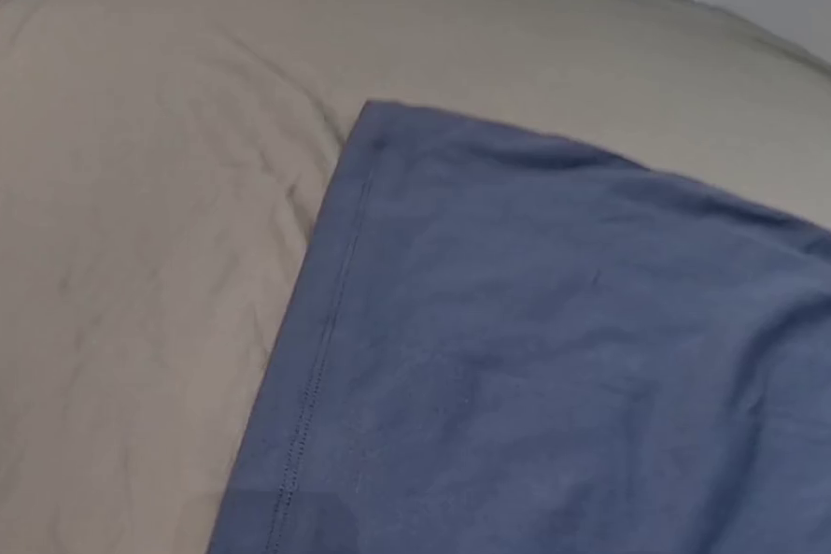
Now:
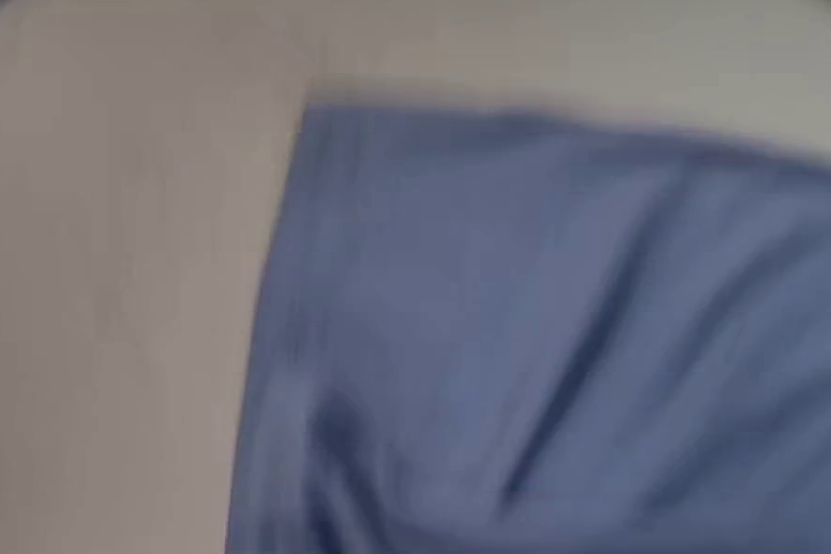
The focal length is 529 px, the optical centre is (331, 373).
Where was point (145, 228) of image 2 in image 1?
[31, 403]
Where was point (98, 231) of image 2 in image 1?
out of view
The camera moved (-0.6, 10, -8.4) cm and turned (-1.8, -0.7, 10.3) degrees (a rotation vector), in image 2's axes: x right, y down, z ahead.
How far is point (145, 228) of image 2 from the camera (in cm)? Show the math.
Same point in image 1: (31, 403)
Lens distortion: too large to triangulate
Estimated depth ≈ 25.9 cm
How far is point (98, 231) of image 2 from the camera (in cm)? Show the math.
Same point in image 1: out of view, so can't triangulate
Estimated depth ≈ 26.3 cm
